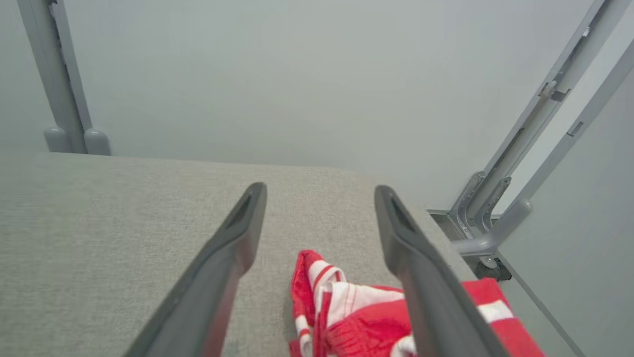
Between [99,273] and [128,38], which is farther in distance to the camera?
[128,38]

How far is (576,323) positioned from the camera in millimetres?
539

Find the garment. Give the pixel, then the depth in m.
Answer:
[358,326], 0.146 m

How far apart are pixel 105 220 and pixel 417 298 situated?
0.880 feet

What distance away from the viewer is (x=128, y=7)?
1.439 ft

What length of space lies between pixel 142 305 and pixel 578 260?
0.766 metres

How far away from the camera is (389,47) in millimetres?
552

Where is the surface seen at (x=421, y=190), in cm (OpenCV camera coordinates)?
(30.6, 3.5, 80.6)

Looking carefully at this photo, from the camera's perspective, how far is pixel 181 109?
55.2 cm

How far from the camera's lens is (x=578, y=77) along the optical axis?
636 mm

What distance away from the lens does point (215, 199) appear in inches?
11.44

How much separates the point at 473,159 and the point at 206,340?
869 millimetres

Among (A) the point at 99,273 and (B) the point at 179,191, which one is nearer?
(A) the point at 99,273

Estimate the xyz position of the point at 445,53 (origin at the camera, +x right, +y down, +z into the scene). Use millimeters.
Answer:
(275, -268, 581)

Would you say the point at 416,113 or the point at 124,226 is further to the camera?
the point at 416,113

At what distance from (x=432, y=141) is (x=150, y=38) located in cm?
64.6

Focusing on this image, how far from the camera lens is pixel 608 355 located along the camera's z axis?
475mm

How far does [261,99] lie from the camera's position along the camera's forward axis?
567 millimetres
